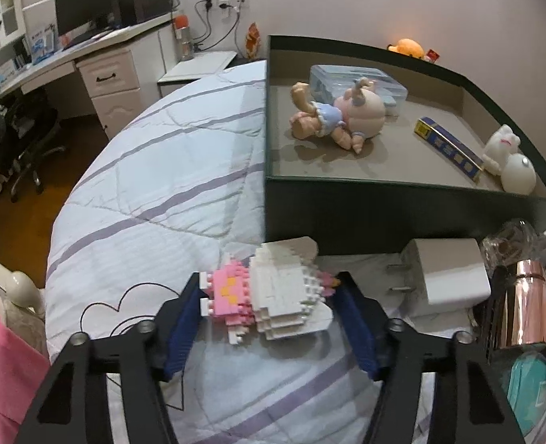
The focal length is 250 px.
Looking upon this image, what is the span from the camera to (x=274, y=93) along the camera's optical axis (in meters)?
0.229

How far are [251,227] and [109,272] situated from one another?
86mm

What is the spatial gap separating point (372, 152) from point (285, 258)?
0.128m

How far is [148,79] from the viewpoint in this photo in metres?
0.829

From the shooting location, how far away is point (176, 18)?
2.753ft

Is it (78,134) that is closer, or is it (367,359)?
(367,359)

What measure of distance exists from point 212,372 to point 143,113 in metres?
0.242

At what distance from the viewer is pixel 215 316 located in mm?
97

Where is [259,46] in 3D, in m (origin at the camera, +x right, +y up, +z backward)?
(-0.064, 0.902, -1.038)

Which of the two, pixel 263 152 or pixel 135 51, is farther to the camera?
pixel 135 51

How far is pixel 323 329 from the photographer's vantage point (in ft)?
0.302

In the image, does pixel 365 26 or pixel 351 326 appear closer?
pixel 351 326

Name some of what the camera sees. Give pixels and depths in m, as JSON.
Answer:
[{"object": "dark tray", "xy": [395, 211], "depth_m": 0.096}, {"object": "bedspread", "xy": [163, 198], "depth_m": 0.144}]

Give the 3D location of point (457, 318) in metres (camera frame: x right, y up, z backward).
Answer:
(0.105, -0.056, -0.104)

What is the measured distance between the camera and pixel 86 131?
4.572 ft

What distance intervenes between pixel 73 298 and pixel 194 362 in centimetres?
8.1

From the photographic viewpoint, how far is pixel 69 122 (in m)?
1.491

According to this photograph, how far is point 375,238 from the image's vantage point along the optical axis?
4.51 inches
